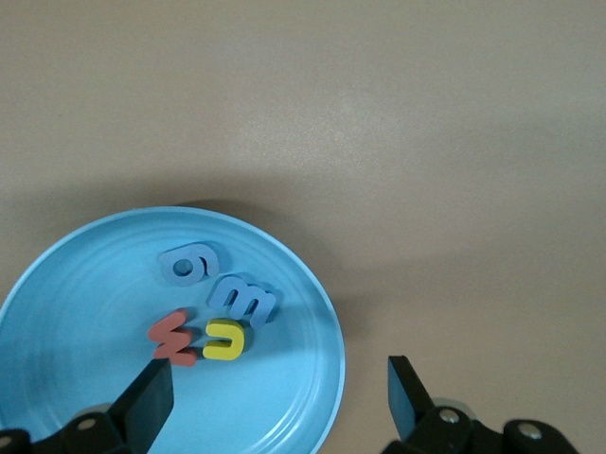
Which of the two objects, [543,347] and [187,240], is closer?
[187,240]

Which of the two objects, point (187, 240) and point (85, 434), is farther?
point (187, 240)

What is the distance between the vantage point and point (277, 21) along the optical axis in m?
0.21

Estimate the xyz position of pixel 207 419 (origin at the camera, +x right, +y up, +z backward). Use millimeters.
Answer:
(-63, -124, -235)

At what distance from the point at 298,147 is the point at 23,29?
16.2cm

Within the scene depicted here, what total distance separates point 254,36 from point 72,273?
6.77 inches

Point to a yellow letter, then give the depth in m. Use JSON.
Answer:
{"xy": [227, 340], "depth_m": 0.231}

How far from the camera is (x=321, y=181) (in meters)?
0.23

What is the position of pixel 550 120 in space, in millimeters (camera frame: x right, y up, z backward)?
(161, 71, -238)

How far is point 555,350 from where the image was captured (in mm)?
263

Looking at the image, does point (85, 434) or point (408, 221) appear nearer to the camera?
point (85, 434)

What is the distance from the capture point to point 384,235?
23.7 cm

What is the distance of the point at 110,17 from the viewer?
0.661 ft

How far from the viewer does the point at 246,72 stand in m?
0.21

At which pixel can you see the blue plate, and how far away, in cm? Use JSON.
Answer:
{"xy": [95, 284], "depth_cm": 21.4}

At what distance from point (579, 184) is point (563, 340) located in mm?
111

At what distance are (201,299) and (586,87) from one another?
0.928 feet

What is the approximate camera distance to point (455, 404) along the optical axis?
0.853 ft

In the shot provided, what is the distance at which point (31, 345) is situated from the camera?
208 millimetres
